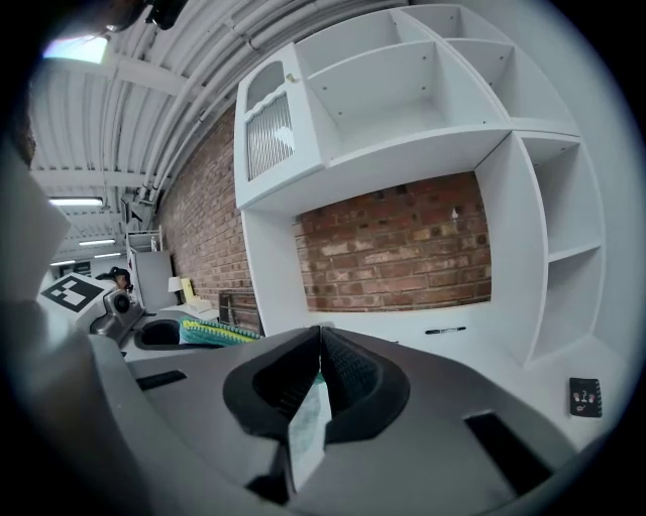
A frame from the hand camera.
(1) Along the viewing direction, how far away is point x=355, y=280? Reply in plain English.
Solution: The estimated depth of point x=355, y=280 from the camera is 61.8 cm.
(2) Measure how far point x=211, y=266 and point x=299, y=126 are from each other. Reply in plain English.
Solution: Between point x=211, y=266 and point x=299, y=126, the distance is 129.6 cm.
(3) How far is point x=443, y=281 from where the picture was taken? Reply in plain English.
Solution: Point x=443, y=281 lies at roughly 47.1 cm from the camera.
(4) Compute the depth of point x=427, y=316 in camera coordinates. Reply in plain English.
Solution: In this image, the depth of point x=427, y=316 is roughly 42.9 cm.
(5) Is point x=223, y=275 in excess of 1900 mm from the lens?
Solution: No
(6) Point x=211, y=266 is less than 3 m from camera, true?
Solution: Yes
